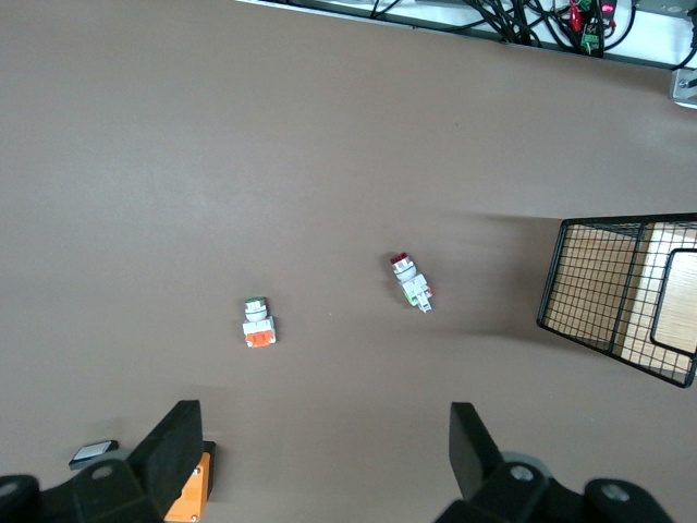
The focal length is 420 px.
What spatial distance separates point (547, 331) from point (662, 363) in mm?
214

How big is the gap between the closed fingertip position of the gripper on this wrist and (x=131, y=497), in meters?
0.083

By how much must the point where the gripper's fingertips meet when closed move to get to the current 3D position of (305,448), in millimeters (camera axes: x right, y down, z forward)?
(-56, 199, 438)

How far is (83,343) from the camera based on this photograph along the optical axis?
0.567 m

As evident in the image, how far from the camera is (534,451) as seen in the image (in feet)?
2.057

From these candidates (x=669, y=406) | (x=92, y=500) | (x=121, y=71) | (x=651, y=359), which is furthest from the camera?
(x=669, y=406)

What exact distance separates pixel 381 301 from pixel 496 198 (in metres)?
0.215

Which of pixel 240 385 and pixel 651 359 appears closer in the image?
pixel 651 359

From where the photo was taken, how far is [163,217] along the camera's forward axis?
560 millimetres

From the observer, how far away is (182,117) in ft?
1.805

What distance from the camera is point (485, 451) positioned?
0.117 metres

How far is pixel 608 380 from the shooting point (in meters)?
0.625

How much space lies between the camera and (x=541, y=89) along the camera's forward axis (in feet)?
1.904

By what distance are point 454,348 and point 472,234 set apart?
16.3 cm

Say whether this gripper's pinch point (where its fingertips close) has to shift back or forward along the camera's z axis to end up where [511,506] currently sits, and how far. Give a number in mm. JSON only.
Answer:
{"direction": "back", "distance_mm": 73}

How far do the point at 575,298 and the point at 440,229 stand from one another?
0.641 feet

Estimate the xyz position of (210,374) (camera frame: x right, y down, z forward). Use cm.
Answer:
(-19.6, 15.0, 58.4)

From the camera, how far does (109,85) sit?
1.772ft

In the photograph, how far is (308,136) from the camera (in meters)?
0.564

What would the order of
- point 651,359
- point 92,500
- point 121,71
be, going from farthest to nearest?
point 121,71 → point 651,359 → point 92,500

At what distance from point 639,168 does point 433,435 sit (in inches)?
19.13

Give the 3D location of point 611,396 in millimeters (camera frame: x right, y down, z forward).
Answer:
(389, 195, 628)

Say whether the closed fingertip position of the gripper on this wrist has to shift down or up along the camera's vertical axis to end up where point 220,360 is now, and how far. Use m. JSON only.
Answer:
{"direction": "down", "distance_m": 0.068}

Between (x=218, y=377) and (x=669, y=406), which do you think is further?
(x=669, y=406)

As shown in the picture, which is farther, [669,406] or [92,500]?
[669,406]

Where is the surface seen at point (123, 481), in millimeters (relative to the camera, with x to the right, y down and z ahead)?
(-55, 52, 101)

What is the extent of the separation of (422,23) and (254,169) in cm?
30.0
